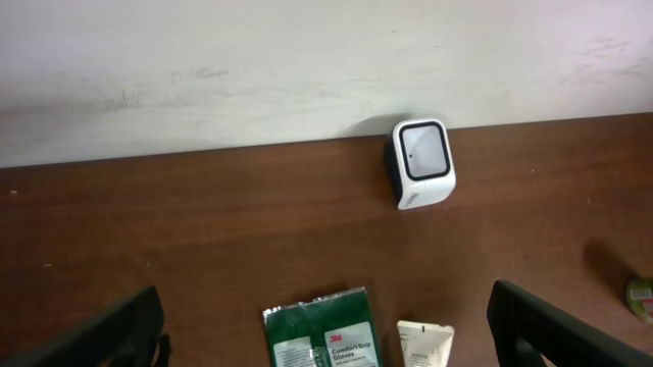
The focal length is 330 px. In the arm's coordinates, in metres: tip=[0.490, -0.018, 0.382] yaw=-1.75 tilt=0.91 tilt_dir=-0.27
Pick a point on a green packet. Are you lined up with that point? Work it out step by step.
Green packet: at (320, 330)
Spot straight below the gripper: (292, 333)
Gap right in the picture ≈ 0.037 m
Gap up in the picture ≈ 0.004 m
Picture right, in the arm's axes = (cos(yaw), sin(yaw)) = (cos(-1.75), sin(-1.75)) = (-0.178, -0.984)
Picture up, in the arm's axes = (-sin(yaw), cos(yaw)) = (0.984, -0.178)
Move = gap right * picture right + gap up * picture up = 0.037 * (-0.178, -0.984) + 0.004 * (0.984, -0.178) = (-0.003, -0.037) m
Goal = tip + move = (0.490, -0.018) + (-0.003, -0.037) = (0.487, -0.055) m
Length of the move = sqrt((-0.003)^2 + (-0.037)^2) = 0.037 m
Lined up (within 0.02 m)? 0.037 >= 0.02, so no
